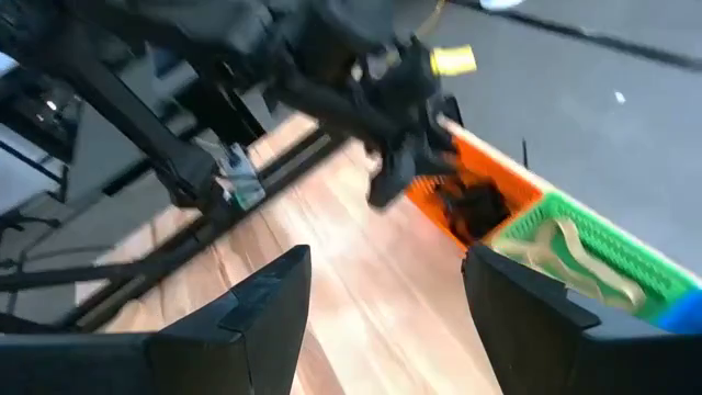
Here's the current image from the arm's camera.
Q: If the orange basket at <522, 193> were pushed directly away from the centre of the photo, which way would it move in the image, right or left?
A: right
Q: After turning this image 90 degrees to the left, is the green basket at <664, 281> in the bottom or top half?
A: top
